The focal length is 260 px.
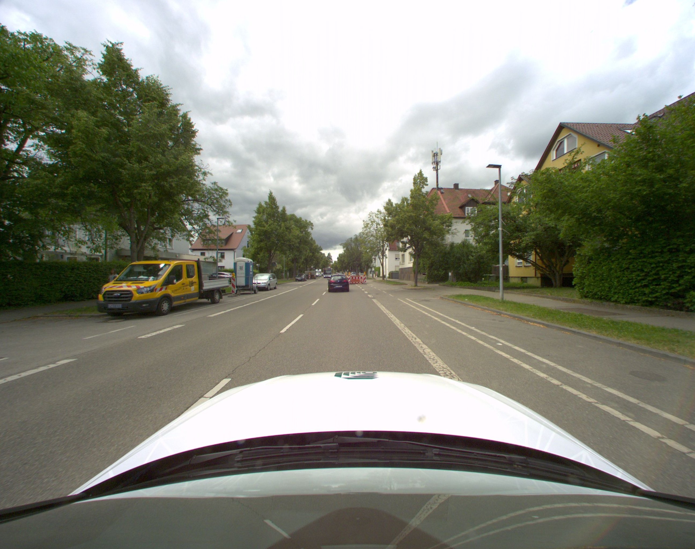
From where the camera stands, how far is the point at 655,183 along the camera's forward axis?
684 centimetres

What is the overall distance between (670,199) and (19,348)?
1803 cm

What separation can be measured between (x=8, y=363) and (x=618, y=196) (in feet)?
49.2

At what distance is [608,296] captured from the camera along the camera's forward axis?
31.6ft

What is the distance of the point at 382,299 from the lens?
14.9 m

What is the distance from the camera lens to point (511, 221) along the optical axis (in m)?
16.4

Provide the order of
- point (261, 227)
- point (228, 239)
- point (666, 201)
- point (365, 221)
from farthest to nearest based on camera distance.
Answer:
point (228, 239) > point (365, 221) > point (261, 227) > point (666, 201)

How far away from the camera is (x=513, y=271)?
82.1 ft

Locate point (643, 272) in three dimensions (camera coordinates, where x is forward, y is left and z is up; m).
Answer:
(8.35, -9.35, 0.02)

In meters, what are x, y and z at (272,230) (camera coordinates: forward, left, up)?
(32.56, 10.07, 5.18)

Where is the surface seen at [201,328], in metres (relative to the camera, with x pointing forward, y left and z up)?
(7.50, 4.35, -1.58)

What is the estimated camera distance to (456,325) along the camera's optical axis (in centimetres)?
742

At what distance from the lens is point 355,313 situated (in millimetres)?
9838

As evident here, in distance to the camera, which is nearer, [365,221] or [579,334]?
[579,334]

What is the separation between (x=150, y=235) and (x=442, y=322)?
81.6 feet

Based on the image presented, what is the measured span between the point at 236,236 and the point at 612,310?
197 feet

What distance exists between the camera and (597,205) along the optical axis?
325 inches

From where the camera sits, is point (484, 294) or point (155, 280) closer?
point (155, 280)

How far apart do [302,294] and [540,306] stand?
14186mm

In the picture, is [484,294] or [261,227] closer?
[484,294]

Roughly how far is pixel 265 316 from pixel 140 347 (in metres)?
4.12

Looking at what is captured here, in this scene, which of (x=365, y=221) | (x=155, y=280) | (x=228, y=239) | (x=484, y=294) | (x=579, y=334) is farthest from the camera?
(x=228, y=239)

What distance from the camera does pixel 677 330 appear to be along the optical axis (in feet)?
18.9
